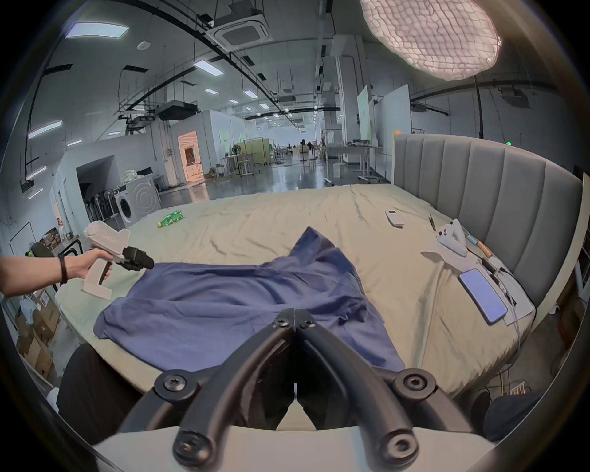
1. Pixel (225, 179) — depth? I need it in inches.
Pixel (225, 179) appears at a camera distance of 218.9 in.
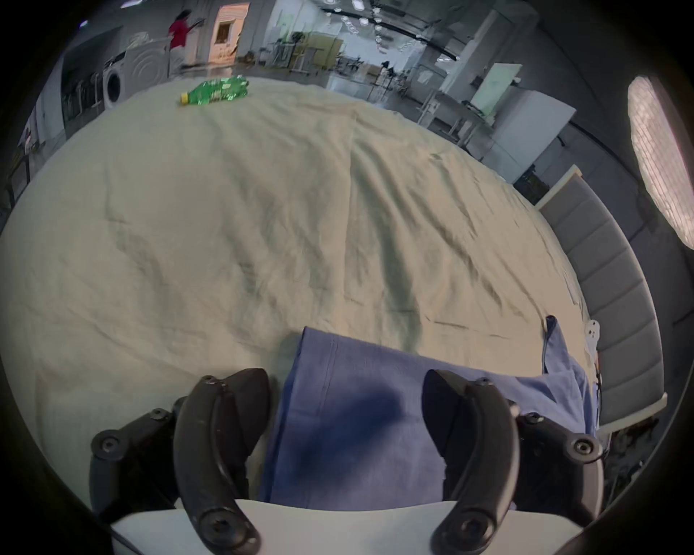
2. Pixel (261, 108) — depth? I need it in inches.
Pixel (261, 108) appears at a camera distance of 10.7 in.
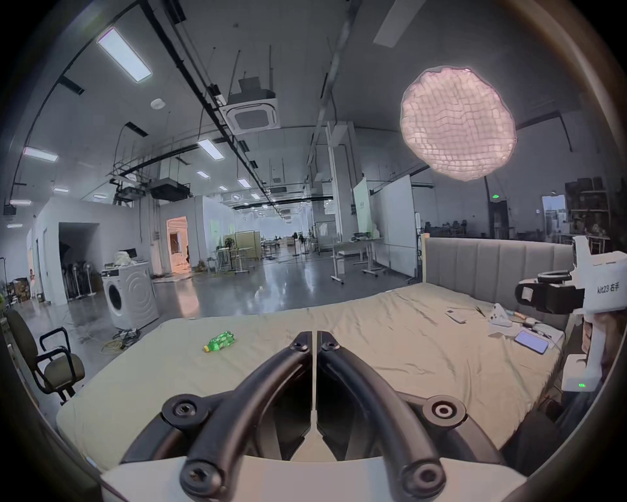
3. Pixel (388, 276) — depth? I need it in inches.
Pixel (388, 276) appears at a camera distance of 136.2 in.
